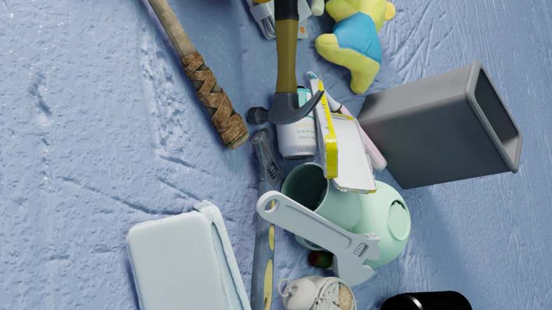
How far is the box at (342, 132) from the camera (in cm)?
83.8
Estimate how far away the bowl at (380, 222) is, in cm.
93.8
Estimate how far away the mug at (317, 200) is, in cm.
83.2
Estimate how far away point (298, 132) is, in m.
0.812
